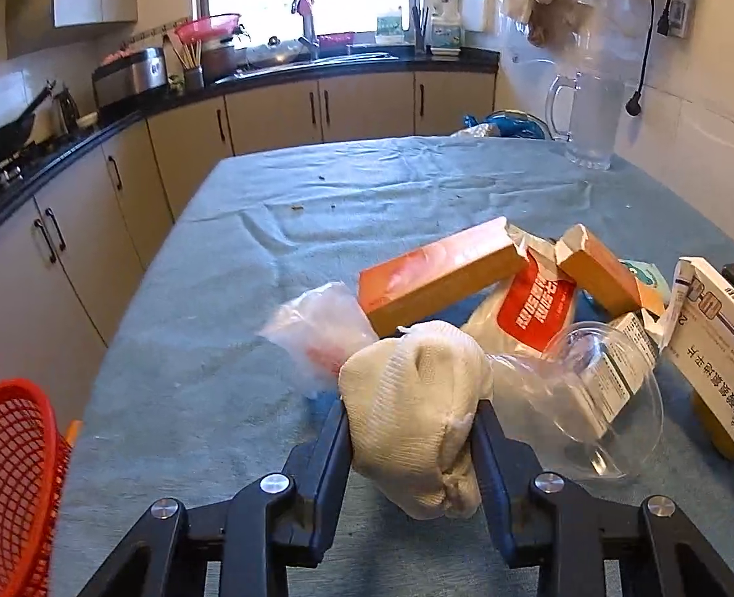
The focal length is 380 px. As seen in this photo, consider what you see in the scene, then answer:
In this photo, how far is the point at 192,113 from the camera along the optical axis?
1.261 m

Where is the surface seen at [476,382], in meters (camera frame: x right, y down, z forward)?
(0.031, 0.024, 0.104)

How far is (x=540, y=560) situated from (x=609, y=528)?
1.6cm

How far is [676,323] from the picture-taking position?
14.8 centimetres

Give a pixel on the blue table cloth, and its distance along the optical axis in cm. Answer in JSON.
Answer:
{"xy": [354, 209], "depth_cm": 37.9}

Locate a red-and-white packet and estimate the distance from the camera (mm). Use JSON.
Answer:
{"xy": [534, 304], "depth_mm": 204}

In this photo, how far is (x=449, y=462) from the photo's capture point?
96 millimetres

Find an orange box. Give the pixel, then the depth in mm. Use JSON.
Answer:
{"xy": [440, 271], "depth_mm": 211}

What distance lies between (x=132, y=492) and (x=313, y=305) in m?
0.144

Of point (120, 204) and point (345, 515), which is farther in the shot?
point (120, 204)

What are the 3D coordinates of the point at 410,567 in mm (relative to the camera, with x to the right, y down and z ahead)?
(15, 111, 128)

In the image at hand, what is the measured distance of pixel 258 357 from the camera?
230mm

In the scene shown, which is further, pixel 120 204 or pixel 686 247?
pixel 120 204

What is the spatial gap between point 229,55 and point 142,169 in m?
0.679

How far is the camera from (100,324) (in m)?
0.951

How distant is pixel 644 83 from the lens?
544 millimetres

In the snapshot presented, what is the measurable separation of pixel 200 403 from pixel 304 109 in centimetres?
137.6

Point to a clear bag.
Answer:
[324, 333]

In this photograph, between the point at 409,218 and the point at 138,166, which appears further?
the point at 138,166

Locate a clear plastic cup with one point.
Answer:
(605, 407)

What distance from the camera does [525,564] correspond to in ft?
0.191

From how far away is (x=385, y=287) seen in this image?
229 millimetres
